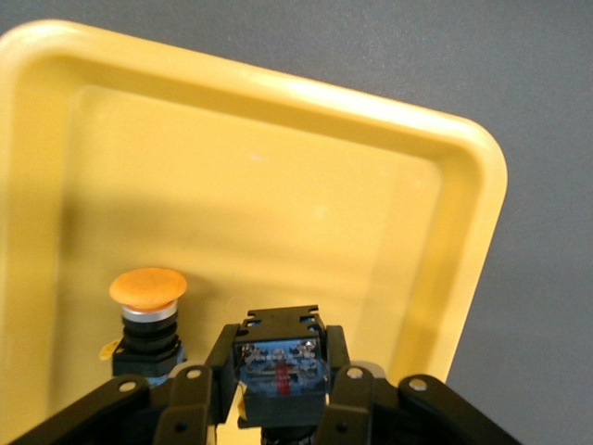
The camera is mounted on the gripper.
- depth of point column 89, row 68 (mm): 171
- point column 39, row 265 / point column 527, row 21 distance (mm): 311
- pixel of the blue-bodied button: column 277, row 366
